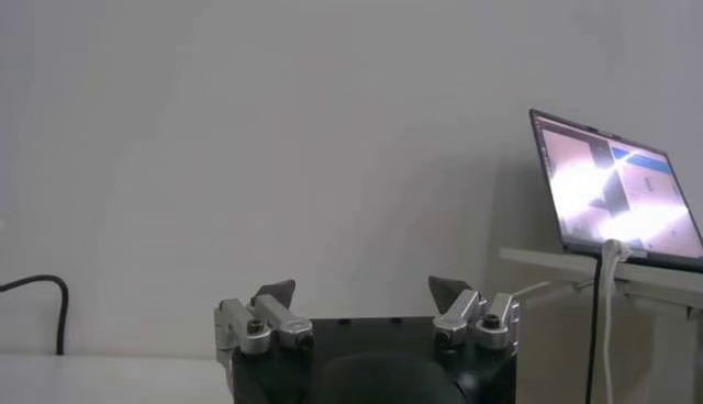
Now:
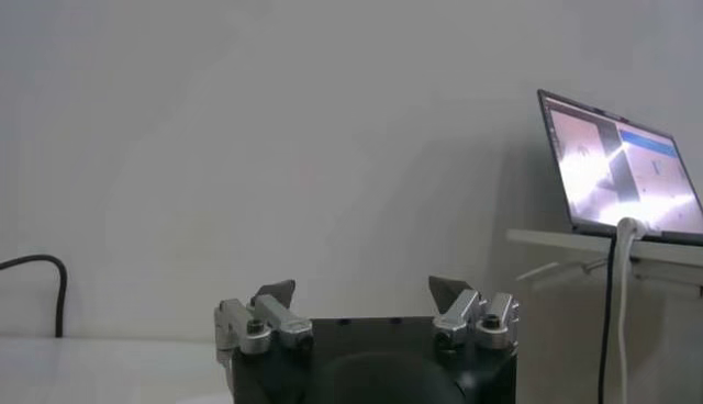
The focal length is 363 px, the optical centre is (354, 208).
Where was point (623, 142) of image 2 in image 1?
[615, 159]
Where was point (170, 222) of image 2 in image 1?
[169, 241]
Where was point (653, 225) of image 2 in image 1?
[645, 243]
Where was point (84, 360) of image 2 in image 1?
[82, 378]
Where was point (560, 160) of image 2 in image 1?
[551, 179]
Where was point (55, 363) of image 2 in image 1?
[55, 382]
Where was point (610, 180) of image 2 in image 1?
[602, 198]
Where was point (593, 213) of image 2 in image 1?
[584, 232]
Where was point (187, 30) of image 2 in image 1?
[187, 56]
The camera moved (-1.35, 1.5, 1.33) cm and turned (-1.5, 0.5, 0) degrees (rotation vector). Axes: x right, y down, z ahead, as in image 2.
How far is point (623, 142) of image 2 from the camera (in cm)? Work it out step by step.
Match in image 1: (615, 159)
Lens distortion: small
Without the rotation = (615, 159) rotated by (1.5, -0.5, 0) degrees = (611, 150)
Shift in x = 611 - 623 = -12 px
Pixels from centre = 611 - 354 = 257 px
Depth = (focal length · move right - pixels from centre · move ahead) / shift = (363 · (-1.35) - 257 · 1.33) / (-12) = (-490.05 - 341.81) / (-12) = -831.86 / (-12) = 69.3 cm
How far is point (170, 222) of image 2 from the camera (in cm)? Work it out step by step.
Match in image 1: (169, 241)
Lens distortion: small
Without the rotation = (169, 241) rotated by (1.5, -0.5, 0) degrees = (165, 232)
Shift in y = 232 - 222 = 10 px
Pixels from centre = 232 - 208 = 24 px
Depth = (focal length · move down - pixels from centre · move ahead) / shift = (363 · 1.5 - 24 · 1.33) / 10 = (544.5 - 31.92) / 10 = 512.58 / 10 = 51.3 cm
